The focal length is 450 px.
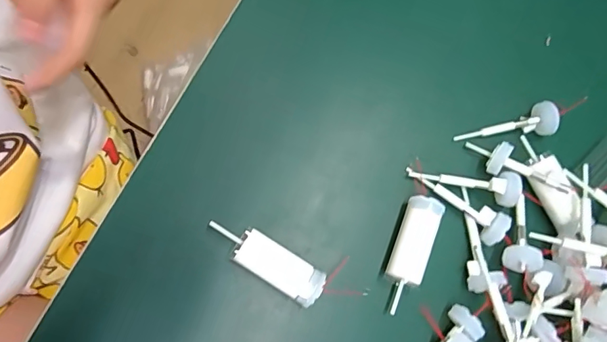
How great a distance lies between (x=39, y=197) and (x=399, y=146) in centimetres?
30.1

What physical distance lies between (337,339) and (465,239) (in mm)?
98

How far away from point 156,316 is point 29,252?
8.06 inches

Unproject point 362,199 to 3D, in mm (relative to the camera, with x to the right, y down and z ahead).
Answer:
(36, 17, 276)

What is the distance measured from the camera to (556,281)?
10.40 inches

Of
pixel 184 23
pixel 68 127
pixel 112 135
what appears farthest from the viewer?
pixel 184 23

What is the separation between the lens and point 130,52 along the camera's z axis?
108.5 centimetres

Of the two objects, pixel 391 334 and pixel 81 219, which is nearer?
pixel 391 334

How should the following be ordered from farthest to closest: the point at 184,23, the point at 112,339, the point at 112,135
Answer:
the point at 184,23, the point at 112,135, the point at 112,339

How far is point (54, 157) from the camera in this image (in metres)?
0.39

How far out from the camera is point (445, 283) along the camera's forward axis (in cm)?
27.1

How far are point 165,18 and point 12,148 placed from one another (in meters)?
0.88

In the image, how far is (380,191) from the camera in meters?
0.28

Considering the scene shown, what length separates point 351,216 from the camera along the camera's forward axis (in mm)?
272

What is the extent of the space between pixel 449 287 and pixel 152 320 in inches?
6.73

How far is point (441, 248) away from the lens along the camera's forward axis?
0.28m

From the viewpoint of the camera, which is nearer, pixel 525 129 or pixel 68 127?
pixel 525 129

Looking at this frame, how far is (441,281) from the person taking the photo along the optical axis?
10.67 inches

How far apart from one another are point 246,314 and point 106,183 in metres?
0.25

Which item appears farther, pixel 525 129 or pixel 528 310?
pixel 525 129

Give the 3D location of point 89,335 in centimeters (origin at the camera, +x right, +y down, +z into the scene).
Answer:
(-11.3, 8.6, 23.9)

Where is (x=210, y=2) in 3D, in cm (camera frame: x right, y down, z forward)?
(-23.5, -42.6, 114.7)

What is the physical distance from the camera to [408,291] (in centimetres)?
26.3
